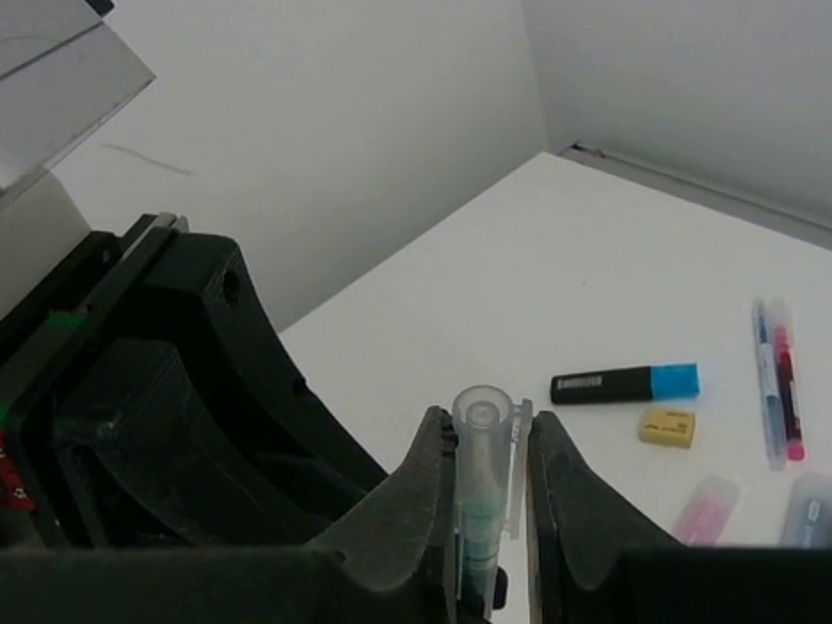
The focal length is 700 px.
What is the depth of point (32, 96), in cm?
8.5
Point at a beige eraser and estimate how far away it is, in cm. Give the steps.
Location: (664, 427)
Edge pixels: (641, 424), (694, 430)
Span in pixels = sqrt((694 - 641)^2 + (430 - 424)^2) = 53 px
Real span: about 3.4 cm
Depth = focal length * real span / span in pixels = 700 * 3.4 / 53 = 44.9 cm
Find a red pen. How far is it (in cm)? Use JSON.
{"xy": [777, 312], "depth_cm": 52.5}
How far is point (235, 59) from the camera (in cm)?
61.8
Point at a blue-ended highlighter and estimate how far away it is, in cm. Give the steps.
Location: (656, 383)
Edge pixels: (549, 388), (699, 381)
Span in pixels = sqrt((699 - 549)^2 + (388 - 381)^2) = 150 px
Real span: about 10.5 cm
Depth = focal length * real span / span in pixels = 700 * 10.5 / 150 = 49.0 cm
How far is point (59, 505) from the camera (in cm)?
11.4
